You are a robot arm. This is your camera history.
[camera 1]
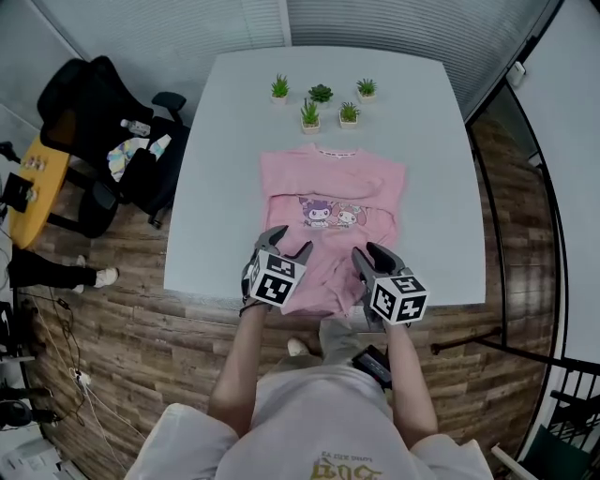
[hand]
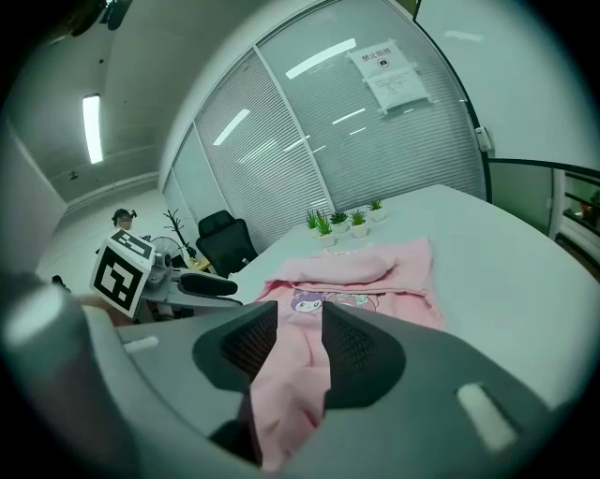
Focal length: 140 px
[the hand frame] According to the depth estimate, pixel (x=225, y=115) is 1014 millimeters from the camera.
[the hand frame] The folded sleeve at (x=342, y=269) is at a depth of 279 millimeters.
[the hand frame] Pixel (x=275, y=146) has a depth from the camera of 976 millimeters.
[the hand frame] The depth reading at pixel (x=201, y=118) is 1145 millimeters.
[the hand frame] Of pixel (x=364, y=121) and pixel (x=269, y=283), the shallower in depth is pixel (x=269, y=283).
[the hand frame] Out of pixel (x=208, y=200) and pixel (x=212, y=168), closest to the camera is pixel (x=212, y=168).
